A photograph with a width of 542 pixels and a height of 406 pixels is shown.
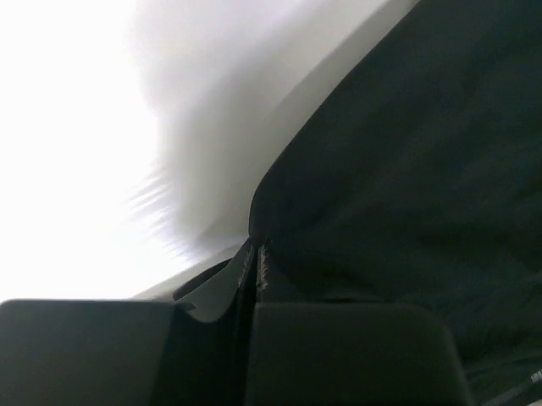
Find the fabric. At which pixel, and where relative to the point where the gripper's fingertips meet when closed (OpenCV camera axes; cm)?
(406, 169), offset (7.6, -3.5, 2.0)

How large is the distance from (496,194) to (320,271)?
0.366 feet

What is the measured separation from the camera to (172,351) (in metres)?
0.035

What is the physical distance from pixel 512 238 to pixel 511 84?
9.9 cm

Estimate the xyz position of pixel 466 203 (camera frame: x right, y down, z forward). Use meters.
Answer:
(0.111, -0.002, 0.188)

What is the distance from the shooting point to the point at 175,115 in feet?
0.467

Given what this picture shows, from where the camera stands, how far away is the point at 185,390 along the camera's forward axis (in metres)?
0.041

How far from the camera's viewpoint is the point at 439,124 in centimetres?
16.4

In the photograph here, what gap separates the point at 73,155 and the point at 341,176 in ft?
0.396

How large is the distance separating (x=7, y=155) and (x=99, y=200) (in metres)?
0.038

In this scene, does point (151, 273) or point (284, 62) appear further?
point (151, 273)

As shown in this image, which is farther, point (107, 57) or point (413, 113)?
point (413, 113)

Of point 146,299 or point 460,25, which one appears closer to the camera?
point 460,25

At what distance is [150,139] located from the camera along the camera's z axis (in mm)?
144

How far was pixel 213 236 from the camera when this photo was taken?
17.2 cm

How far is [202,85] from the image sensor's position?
0.140m

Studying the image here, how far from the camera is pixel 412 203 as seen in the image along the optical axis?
0.590 feet

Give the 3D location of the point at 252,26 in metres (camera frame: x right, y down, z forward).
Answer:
(-0.007, -0.074, 0.136)
